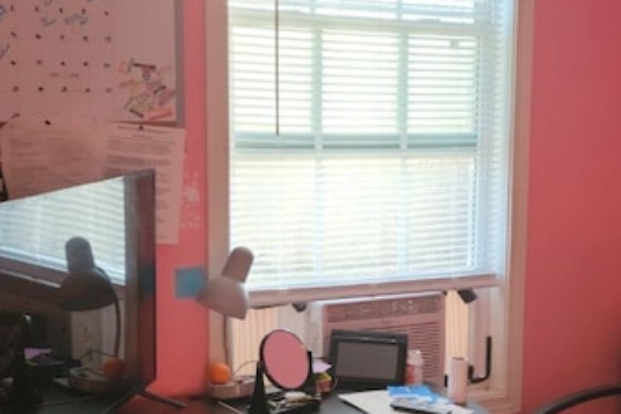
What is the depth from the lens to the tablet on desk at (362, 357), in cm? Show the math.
Edges: (327, 360), (407, 360)
Actual span across the line of sight ≈ 22.0 cm
Span in the image = 407 - 327 = 80 px
Focal length ≈ 1170 px
Distance from the camera = focal length · actual span / span in the image = 1170 · 22.0 / 80 = 321.8 cm
